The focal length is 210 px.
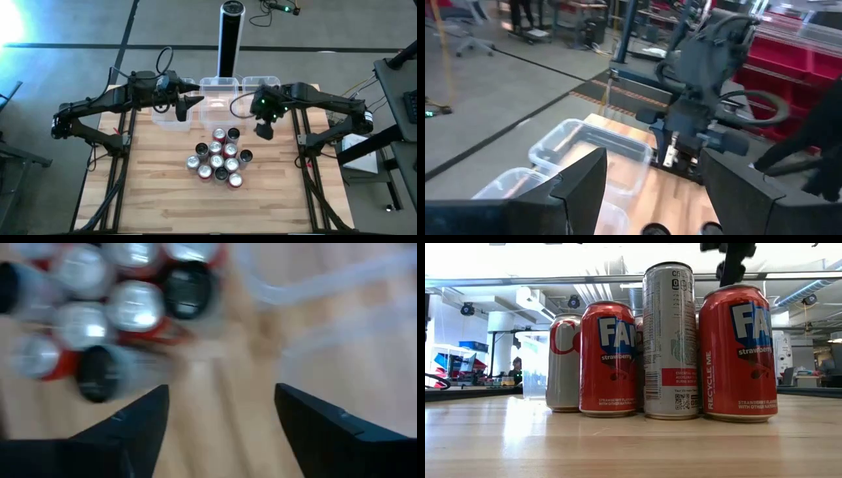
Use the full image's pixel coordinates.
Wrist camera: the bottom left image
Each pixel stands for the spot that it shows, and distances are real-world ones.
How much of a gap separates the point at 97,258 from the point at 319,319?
0.306 meters

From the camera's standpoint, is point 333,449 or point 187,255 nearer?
point 333,449

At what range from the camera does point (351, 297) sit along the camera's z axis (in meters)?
0.313

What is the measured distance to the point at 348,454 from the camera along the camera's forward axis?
63 millimetres

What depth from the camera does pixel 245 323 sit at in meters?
0.332

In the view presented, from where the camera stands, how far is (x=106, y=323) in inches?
9.15

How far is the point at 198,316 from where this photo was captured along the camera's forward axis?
0.184 metres

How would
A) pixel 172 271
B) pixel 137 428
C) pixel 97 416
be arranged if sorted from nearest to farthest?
pixel 137 428
pixel 172 271
pixel 97 416

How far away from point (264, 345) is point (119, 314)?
210 millimetres

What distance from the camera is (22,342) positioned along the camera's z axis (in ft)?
0.796

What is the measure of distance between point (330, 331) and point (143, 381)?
0.276 meters

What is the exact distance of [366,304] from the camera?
12.21 inches

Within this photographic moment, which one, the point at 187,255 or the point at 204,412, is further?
the point at 204,412

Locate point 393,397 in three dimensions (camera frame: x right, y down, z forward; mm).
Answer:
(269, 54, 305)

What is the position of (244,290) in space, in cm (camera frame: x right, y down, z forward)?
(5.6, -11.0, 33.2)

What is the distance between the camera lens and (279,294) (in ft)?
1.069

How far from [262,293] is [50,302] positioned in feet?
0.907
